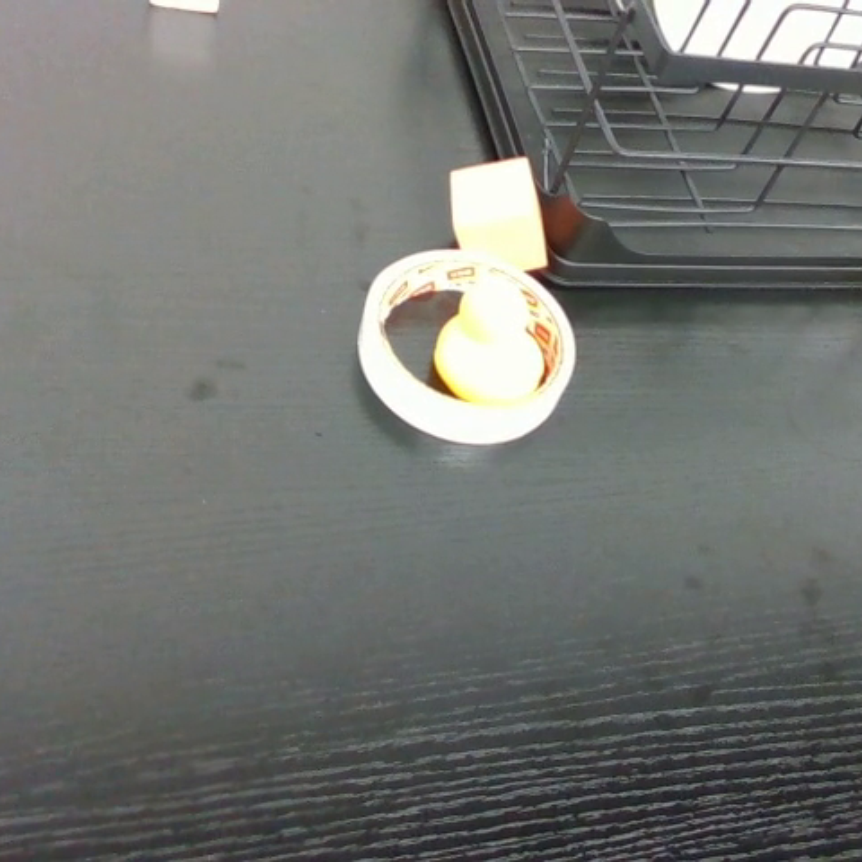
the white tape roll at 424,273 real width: 9 cm
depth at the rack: 56 cm
